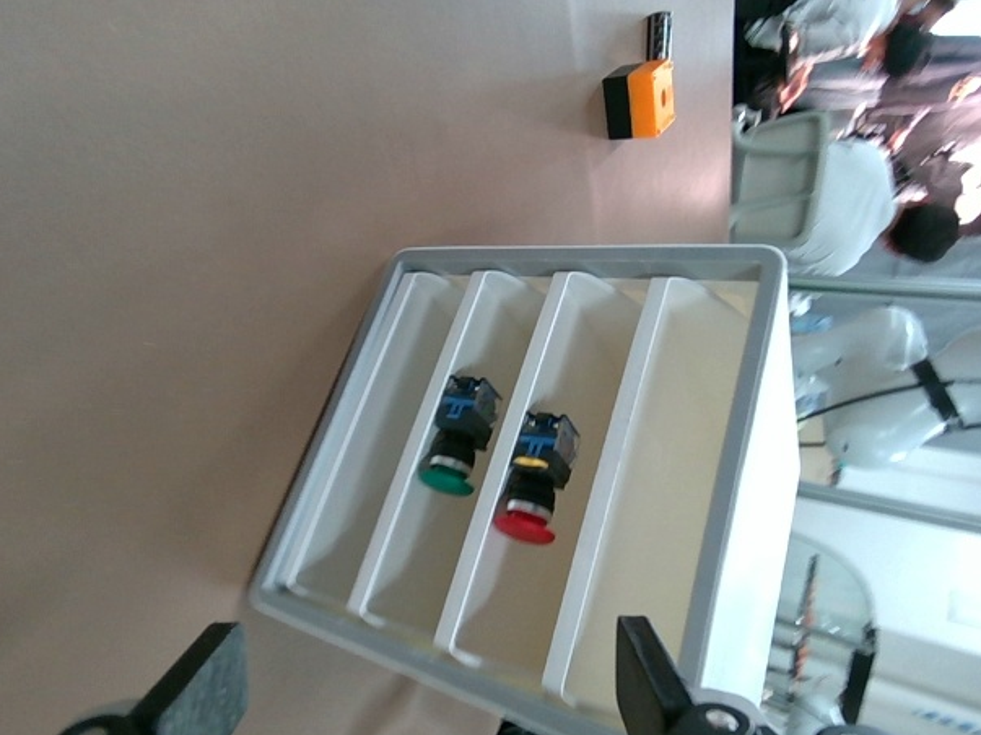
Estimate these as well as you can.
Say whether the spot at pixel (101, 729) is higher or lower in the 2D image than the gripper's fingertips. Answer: The spot at pixel (101, 729) is lower in the 2D image.
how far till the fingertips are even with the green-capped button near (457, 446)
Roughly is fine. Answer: About 0.25 metres, forward only.
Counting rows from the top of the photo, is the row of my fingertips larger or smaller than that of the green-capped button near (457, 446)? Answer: The row number is larger for the fingertips.
